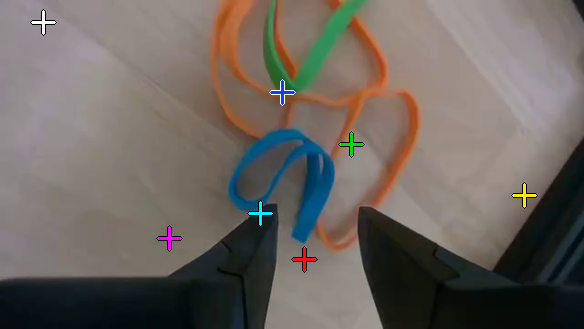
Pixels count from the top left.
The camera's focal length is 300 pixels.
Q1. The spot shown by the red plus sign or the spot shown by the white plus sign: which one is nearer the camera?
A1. The spot shown by the white plus sign

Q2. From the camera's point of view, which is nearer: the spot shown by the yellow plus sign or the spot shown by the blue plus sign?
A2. The spot shown by the blue plus sign

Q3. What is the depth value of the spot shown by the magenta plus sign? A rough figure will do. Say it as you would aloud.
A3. Eleven centimetres

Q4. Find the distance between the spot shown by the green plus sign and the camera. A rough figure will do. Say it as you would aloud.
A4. Twelve centimetres

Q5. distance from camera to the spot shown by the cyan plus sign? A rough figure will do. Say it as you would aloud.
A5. Ten centimetres

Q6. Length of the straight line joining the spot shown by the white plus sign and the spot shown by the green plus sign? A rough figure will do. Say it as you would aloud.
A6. Eleven centimetres

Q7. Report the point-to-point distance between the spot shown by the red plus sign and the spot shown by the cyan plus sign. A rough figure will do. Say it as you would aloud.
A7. Four centimetres

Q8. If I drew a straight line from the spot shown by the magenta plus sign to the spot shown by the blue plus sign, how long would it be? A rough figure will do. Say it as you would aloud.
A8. Seven centimetres

